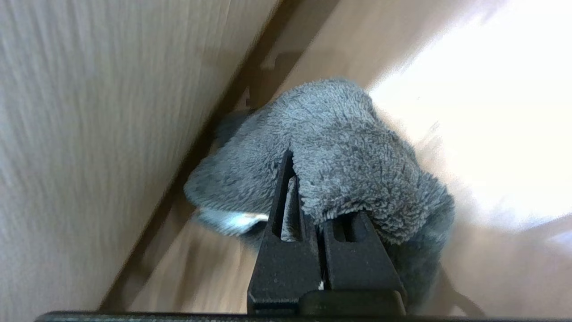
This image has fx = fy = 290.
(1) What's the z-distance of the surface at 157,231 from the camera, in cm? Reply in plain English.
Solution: The surface at 157,231 is at a depth of 19.3 centimetres.
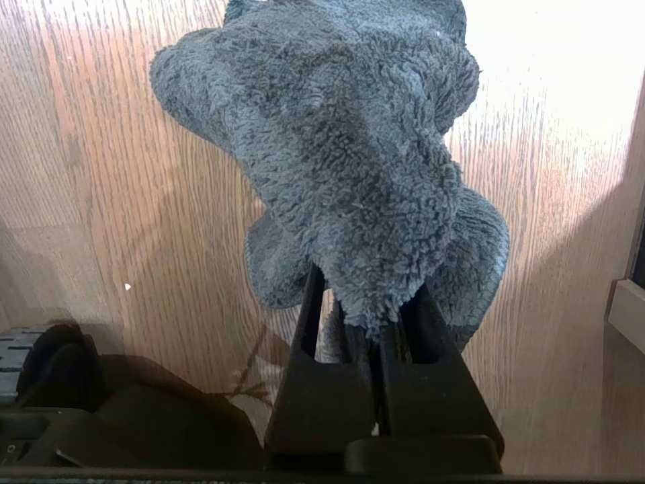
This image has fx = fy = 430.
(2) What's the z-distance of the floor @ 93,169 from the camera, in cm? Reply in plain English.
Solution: The floor @ 93,169 is at a depth of 45.1 centimetres.
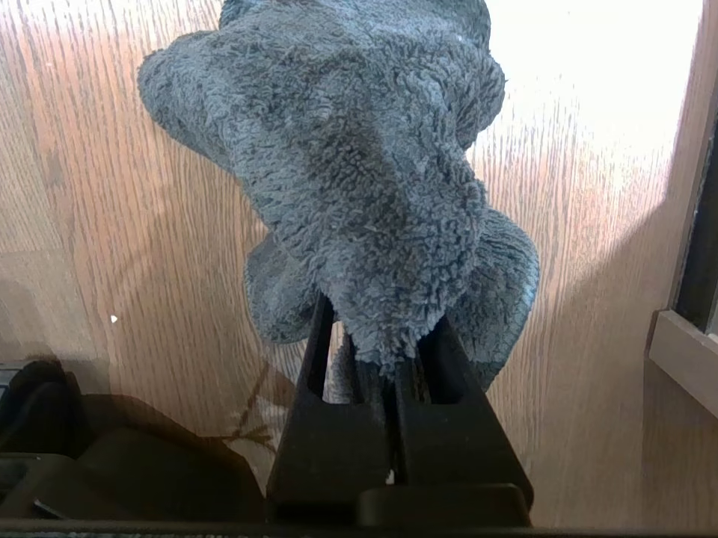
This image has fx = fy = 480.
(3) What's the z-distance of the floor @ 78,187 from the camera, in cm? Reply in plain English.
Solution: The floor @ 78,187 is at a depth of 43.6 centimetres.
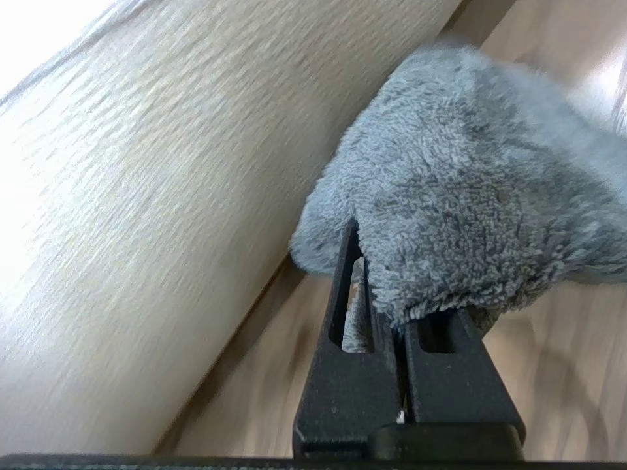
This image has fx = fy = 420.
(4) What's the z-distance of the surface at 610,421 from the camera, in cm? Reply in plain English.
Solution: The surface at 610,421 is at a depth of 19.3 centimetres.
